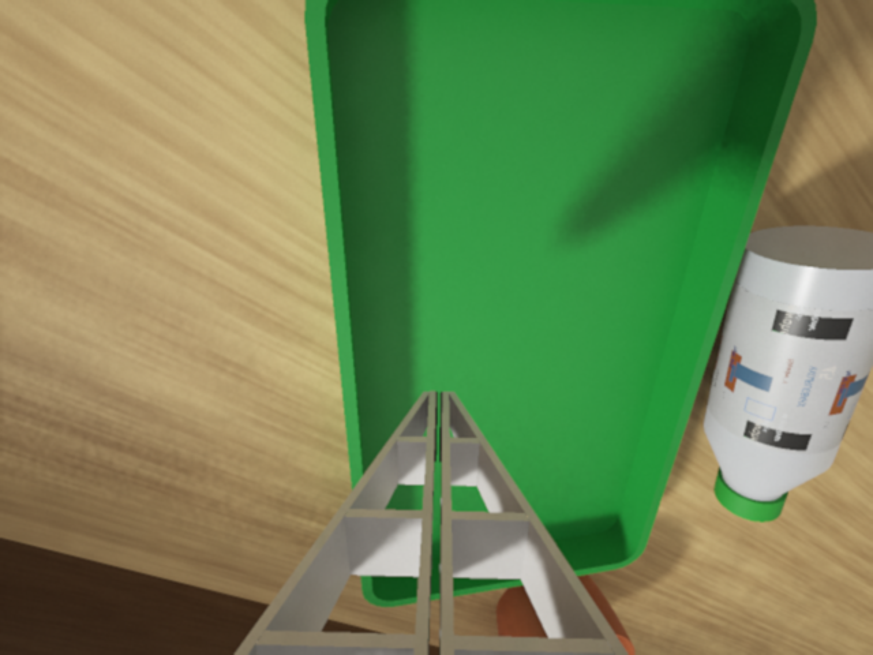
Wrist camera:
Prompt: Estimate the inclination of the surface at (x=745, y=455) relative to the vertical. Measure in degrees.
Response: 29

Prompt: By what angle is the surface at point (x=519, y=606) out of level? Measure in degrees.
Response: 83

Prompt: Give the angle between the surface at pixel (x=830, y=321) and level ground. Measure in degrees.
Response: 32

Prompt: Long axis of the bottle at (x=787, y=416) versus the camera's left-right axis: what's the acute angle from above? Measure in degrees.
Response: 83

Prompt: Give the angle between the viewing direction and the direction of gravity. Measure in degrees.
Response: 28

